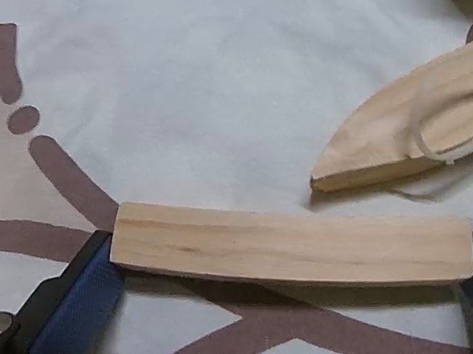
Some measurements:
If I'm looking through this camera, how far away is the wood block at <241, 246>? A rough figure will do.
10 centimeters.

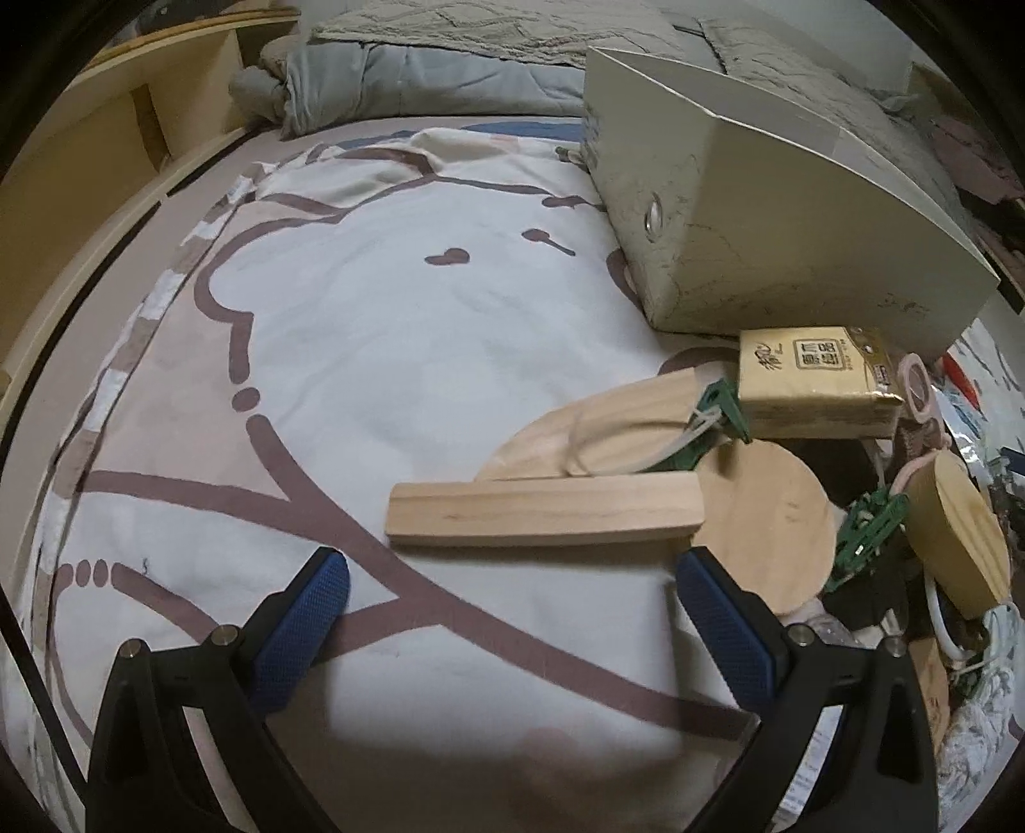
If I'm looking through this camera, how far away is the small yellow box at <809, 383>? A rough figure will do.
12 centimeters.

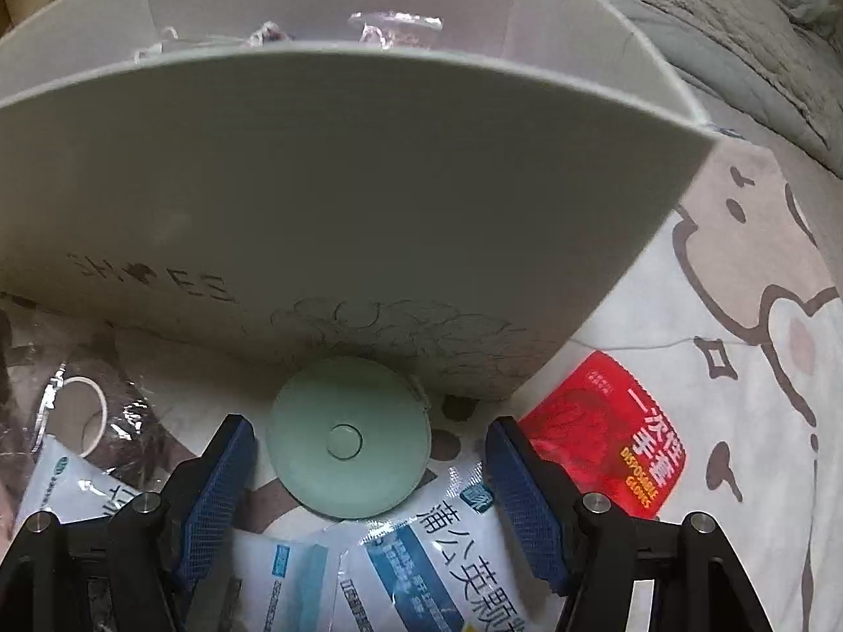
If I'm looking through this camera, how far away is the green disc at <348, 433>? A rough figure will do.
11 centimeters.

